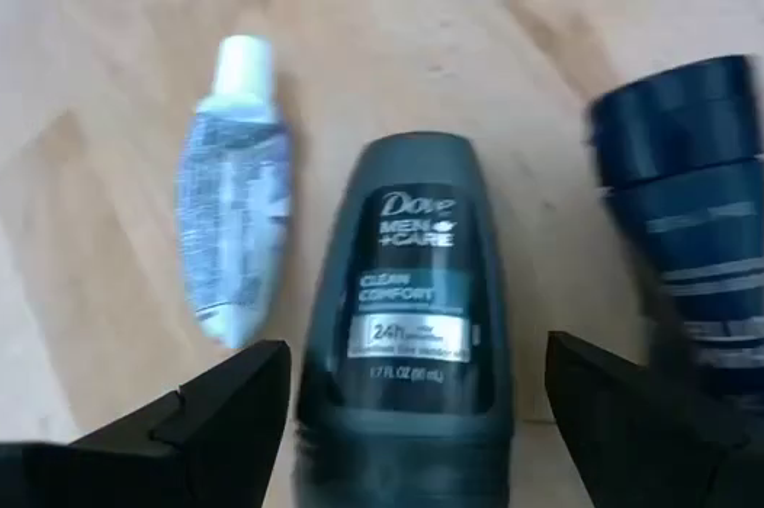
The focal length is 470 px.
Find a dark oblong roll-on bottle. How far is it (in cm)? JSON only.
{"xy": [407, 311], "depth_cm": 9.5}
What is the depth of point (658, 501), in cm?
7.0
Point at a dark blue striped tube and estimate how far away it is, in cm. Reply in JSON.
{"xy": [697, 218], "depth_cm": 8.1}
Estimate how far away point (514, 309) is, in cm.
12.3
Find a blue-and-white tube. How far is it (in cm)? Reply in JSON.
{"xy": [237, 190], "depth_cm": 13.2}
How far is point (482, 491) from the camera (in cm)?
8.9
